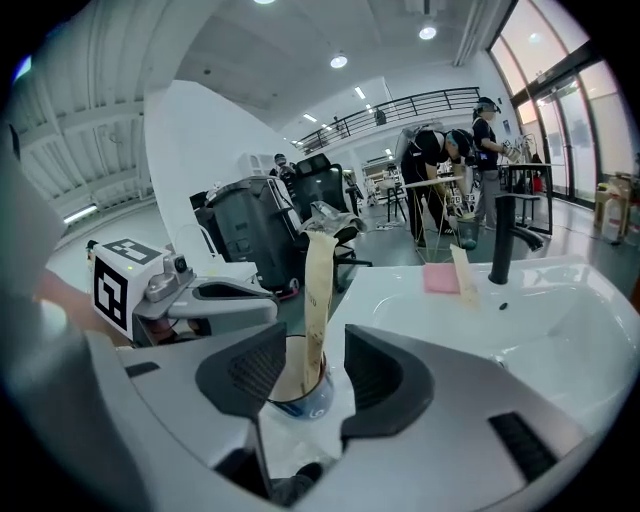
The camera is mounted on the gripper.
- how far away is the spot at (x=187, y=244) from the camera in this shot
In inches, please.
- Roughly 39.1 inches from the viewpoint.
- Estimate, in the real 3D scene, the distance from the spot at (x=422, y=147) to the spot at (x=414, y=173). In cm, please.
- Looks like 26.3 centimetres.
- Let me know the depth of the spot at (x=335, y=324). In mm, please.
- About 282 millimetres from the camera.
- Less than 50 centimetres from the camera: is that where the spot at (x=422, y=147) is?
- Nope
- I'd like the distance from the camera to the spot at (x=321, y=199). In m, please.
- It's about 1.378 metres away.
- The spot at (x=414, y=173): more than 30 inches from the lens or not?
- Yep
